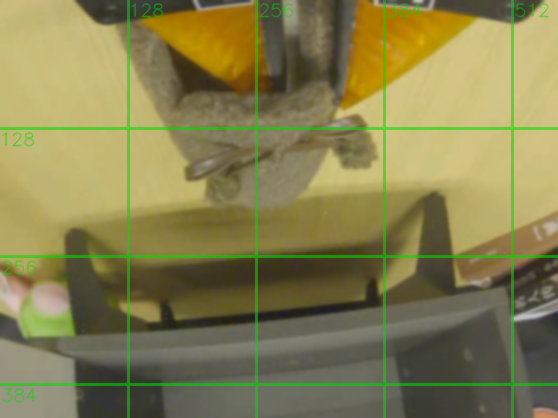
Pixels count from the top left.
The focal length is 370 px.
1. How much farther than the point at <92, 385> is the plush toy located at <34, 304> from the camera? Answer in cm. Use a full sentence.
How much farther the plush toy located at <34, 304> is than the point at <92, 385> from the camera: 7.4cm.
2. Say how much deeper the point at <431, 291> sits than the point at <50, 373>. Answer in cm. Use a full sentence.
The distance from the camera to the point at <431, 291> exceeds that to the point at <50, 373> by 10.3cm.
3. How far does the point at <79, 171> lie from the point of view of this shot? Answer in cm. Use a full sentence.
From the viewpoint of this photo, the point at <79, 171> is 26.0cm away.
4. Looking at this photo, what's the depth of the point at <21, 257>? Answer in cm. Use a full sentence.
The point at <21, 257> is at a depth of 37.9cm.
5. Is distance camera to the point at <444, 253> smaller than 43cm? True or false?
true
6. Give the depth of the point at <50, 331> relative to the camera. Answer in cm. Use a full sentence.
The camera sees the point at <50, 331> at a depth of 34.1cm.
